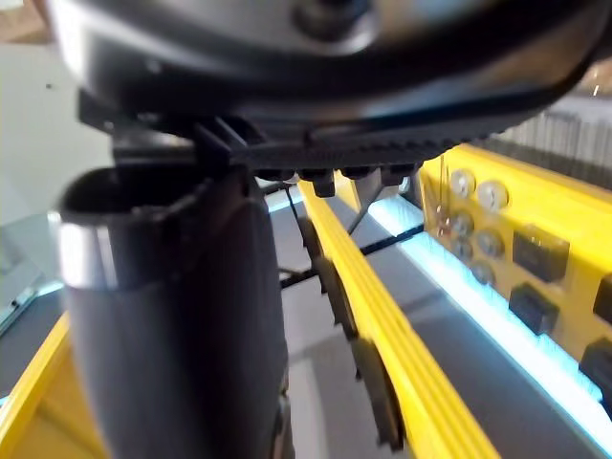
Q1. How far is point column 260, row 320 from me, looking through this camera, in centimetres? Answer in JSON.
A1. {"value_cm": 6.7}

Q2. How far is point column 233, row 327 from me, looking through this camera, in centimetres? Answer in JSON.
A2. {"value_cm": 5.7}

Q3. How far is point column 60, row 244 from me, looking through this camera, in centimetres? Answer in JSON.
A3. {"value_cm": 4.3}

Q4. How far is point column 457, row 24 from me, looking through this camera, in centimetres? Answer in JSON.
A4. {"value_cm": 3.9}

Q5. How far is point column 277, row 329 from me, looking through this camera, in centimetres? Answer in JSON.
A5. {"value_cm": 7.8}

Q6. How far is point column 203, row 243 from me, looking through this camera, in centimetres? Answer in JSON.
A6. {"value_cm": 5.0}

